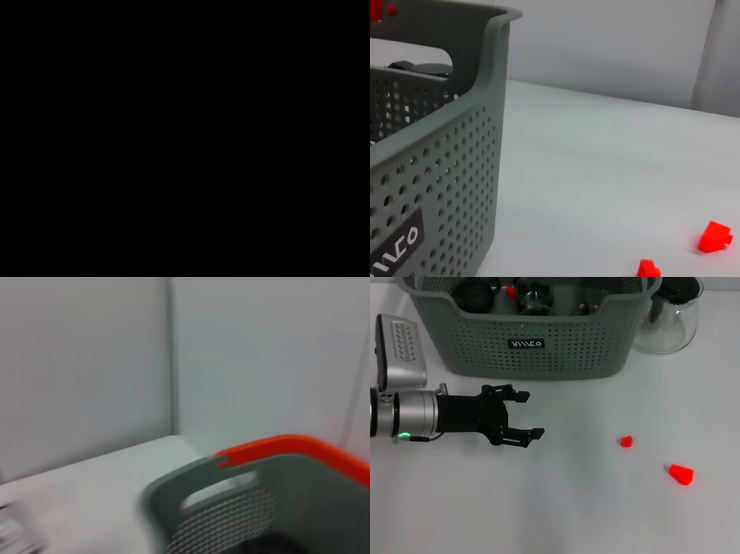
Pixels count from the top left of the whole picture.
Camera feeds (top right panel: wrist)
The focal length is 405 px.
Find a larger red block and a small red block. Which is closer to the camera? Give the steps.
Larger red block: pixel (715, 238), depth ~ 36.4 cm
Small red block: pixel (649, 273), depth ~ 31.6 cm
Comparison: 31.6 < 36.4
Answer: small red block
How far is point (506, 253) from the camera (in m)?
0.348
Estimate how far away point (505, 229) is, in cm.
37.7
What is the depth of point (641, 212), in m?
0.419
